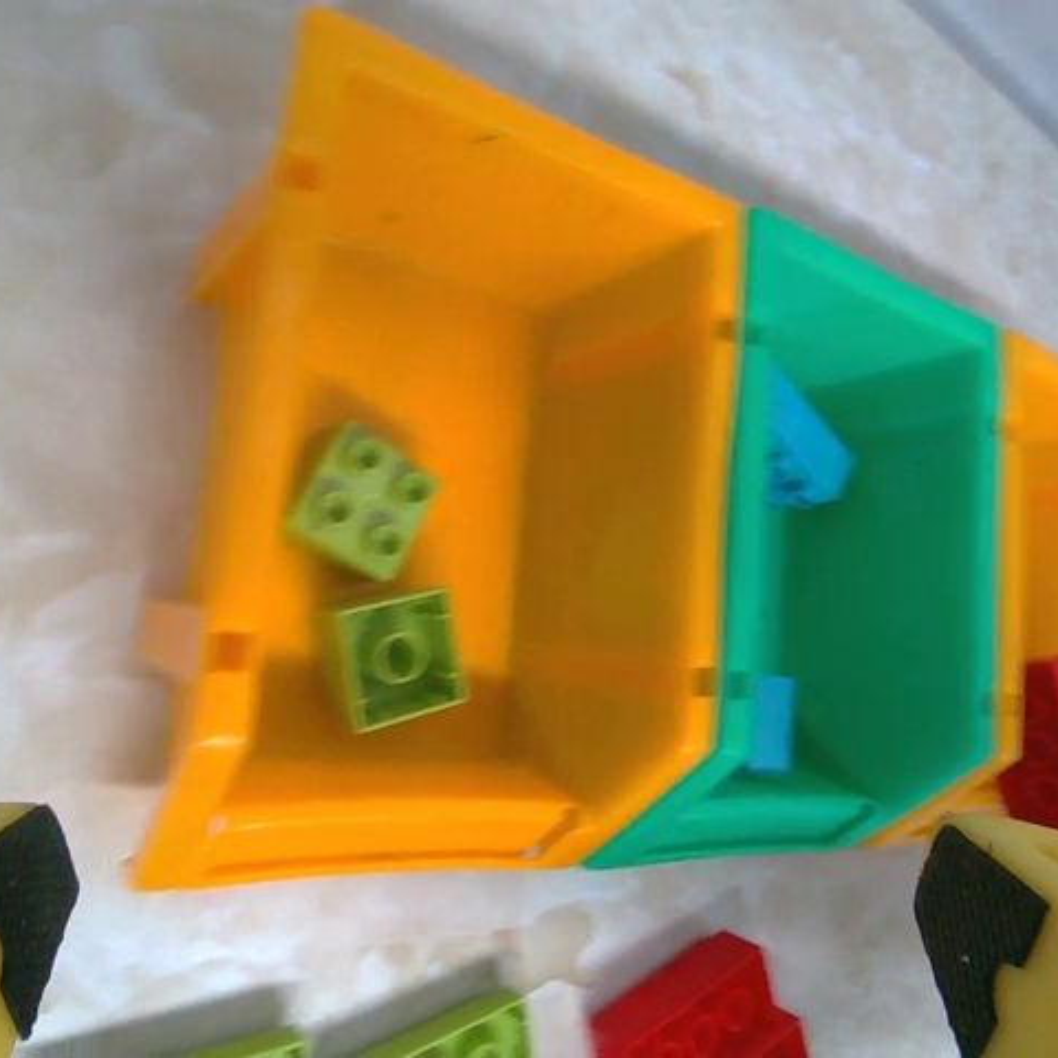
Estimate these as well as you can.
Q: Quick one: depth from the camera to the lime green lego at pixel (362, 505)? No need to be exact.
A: The camera is 22 centimeters from the lime green lego at pixel (362, 505).
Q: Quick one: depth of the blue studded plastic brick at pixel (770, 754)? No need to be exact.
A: The camera is 28 centimeters from the blue studded plastic brick at pixel (770, 754).
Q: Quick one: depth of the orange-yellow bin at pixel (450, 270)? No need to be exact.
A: The camera is 26 centimeters from the orange-yellow bin at pixel (450, 270).
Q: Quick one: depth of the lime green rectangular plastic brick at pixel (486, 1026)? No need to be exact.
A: The camera is 25 centimeters from the lime green rectangular plastic brick at pixel (486, 1026).
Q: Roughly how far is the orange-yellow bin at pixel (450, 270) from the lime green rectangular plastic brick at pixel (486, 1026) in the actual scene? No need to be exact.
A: It comes to 22 centimeters.
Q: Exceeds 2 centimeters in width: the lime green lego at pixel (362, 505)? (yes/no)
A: Yes
